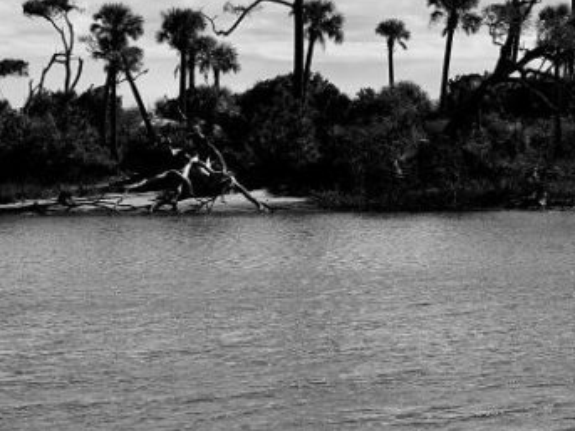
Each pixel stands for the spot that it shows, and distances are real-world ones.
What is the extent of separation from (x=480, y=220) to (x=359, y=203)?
32.7 feet

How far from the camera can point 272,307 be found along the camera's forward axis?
85.4ft

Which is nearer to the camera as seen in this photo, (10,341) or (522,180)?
(10,341)

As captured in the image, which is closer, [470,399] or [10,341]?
[470,399]

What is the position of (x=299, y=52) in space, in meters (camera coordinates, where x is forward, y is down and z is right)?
(65.52, -7.23, 0.52)

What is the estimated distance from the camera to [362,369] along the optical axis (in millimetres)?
18860

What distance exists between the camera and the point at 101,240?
147 ft

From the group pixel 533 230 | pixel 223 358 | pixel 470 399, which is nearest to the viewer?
pixel 470 399

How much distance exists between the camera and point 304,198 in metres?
63.6

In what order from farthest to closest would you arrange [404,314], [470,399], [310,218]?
[310,218]
[404,314]
[470,399]

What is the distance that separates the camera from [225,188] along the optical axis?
6303 cm

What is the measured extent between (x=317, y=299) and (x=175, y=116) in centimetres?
4284

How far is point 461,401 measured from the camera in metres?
16.2

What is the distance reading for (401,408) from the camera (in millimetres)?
16020

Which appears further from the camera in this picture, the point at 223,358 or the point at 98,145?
the point at 98,145

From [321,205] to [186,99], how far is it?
1706 centimetres

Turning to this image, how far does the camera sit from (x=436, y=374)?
18.2m

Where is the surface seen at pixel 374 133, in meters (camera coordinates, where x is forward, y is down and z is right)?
(63.46, -3.53, 3.74)

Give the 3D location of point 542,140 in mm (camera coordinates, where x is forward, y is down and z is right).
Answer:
(75961, -3880, 13087)

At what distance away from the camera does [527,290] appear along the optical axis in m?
28.3

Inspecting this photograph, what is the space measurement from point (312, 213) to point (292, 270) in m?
25.7

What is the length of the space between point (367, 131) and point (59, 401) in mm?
47634

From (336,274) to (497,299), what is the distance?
616 cm
